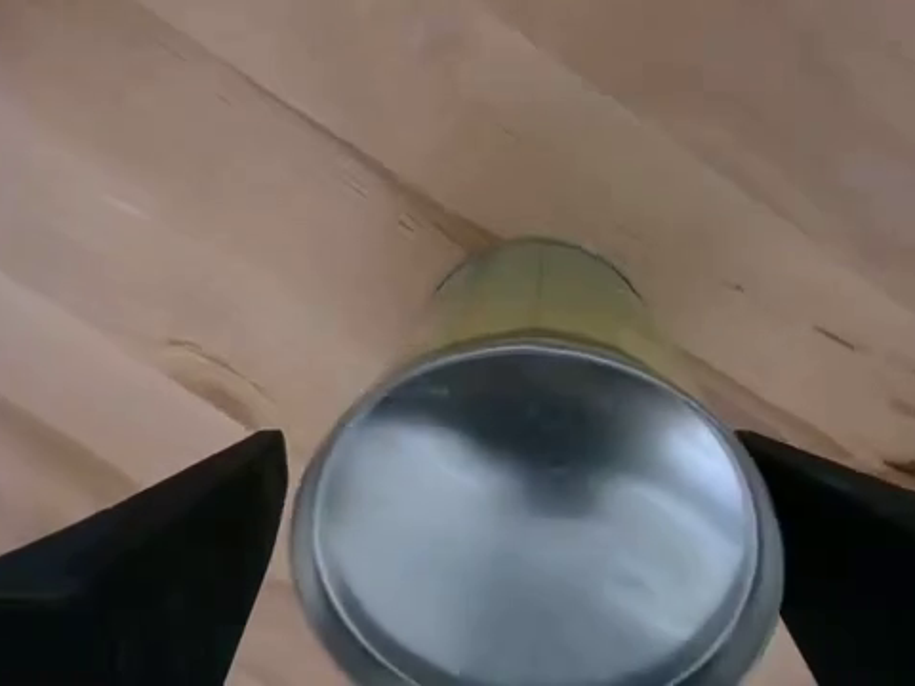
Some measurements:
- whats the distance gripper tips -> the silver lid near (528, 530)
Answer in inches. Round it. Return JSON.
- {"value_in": 1}
